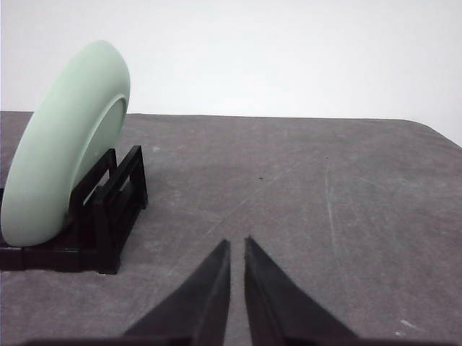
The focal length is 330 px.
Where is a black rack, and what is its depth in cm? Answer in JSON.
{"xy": [102, 216], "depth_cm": 27.0}
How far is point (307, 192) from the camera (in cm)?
43.5
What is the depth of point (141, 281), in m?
0.288
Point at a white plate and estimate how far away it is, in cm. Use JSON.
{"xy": [76, 124], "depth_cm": 23.0}
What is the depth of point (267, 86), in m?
0.695
